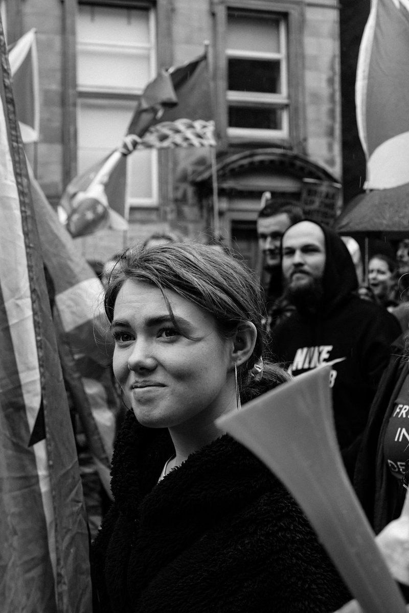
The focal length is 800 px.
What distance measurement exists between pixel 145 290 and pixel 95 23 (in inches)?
445

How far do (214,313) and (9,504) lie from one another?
0.64 m

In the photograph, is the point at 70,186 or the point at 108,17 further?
the point at 108,17

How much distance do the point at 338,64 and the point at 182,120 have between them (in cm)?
545

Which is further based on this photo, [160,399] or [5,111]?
[5,111]

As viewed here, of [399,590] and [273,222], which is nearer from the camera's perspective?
[399,590]

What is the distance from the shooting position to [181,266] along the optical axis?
1587 millimetres

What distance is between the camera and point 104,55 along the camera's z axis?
1201cm

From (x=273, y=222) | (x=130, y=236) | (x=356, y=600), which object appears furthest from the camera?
(x=130, y=236)

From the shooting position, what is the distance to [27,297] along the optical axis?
73.0 inches

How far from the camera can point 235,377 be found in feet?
5.42

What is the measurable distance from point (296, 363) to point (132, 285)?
2135 millimetres

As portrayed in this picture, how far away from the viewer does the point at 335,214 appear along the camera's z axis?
6.27m

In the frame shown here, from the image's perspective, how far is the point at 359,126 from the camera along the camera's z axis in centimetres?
389

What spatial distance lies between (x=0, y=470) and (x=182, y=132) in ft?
22.0

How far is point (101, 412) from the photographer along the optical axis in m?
3.17

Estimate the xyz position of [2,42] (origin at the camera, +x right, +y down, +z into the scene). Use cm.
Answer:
(-48, -62, 188)

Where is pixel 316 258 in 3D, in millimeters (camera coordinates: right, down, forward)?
(536, -229, 3840)

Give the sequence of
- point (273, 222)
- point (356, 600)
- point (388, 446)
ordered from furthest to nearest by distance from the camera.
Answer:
point (273, 222)
point (388, 446)
point (356, 600)

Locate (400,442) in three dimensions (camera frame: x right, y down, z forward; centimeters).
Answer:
(64, 44, 262)

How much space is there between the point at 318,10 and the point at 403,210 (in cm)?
1045

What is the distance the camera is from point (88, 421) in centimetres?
309

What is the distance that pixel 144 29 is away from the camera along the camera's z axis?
12172 mm
